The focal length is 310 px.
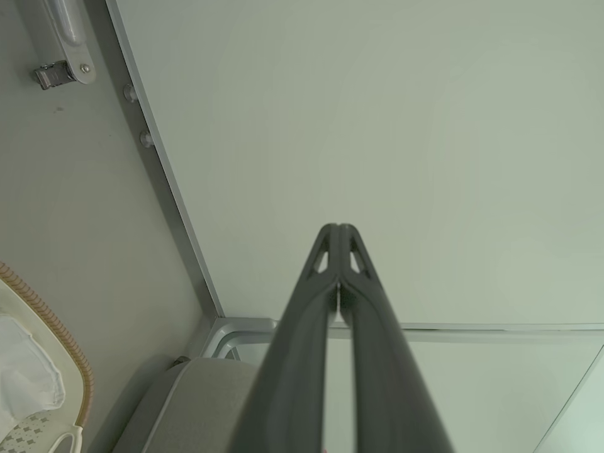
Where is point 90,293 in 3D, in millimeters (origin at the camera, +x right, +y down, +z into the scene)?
(-394, 125, 605)

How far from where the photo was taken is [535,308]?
2.499 feet

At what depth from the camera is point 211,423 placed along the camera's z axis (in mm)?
598

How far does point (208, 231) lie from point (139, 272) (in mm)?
176

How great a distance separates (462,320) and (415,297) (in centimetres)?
16.2

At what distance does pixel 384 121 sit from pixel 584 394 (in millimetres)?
1191

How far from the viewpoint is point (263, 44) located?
1.755 feet

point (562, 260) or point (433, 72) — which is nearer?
point (433, 72)

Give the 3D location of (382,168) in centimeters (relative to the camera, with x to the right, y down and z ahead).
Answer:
(16.7, -12.0, 62.2)

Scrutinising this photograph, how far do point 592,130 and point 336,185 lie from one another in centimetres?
48.9

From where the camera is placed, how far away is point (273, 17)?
50.9 cm

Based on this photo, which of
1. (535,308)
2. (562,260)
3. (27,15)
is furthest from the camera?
(535,308)

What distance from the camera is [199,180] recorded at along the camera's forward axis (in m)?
0.71

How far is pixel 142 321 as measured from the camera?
2.434ft

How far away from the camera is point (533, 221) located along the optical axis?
616 millimetres

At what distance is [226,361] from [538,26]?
0.88 m

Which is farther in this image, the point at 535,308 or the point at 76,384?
the point at 535,308

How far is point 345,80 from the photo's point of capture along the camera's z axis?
54.1 cm

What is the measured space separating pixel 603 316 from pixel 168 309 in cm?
115.4

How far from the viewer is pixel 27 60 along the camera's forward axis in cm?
47.9

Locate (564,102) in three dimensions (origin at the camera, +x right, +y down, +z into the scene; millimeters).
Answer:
(458, -217, 482)

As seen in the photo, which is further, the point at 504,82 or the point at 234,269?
the point at 234,269

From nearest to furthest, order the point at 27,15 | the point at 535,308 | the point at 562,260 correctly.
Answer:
the point at 27,15 < the point at 562,260 < the point at 535,308
